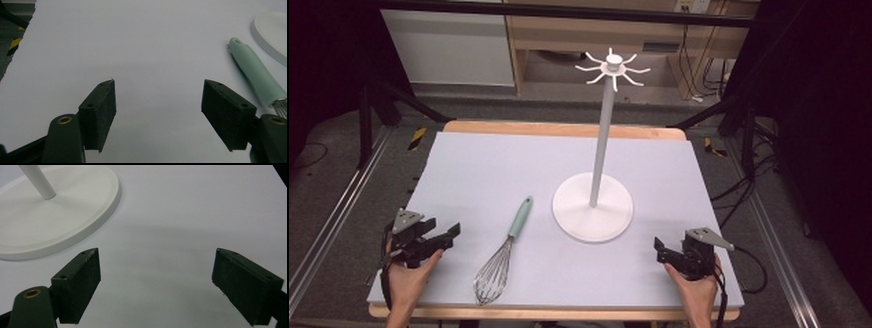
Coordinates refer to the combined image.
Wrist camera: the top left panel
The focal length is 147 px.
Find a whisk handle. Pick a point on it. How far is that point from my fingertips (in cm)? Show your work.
Where the fingertips would meet: pixel (156, 91), depth ≈ 11.4 cm
Whisk handle: pixel (257, 73), depth ≈ 17.5 cm
Ahead = object depth - fingertip depth = 17.5 - 11.4 = 6.1 cm
Right of the fingertips ≈ 12.7 cm
Down from the fingertips ≈ -1.8 cm
Straight-line distance = √(ahead² + right² + down²) = √(6.1² + 12.7² + (-1.8)²) = 14.2 cm
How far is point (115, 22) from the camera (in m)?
0.238
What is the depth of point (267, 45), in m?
0.239
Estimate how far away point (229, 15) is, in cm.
30.3
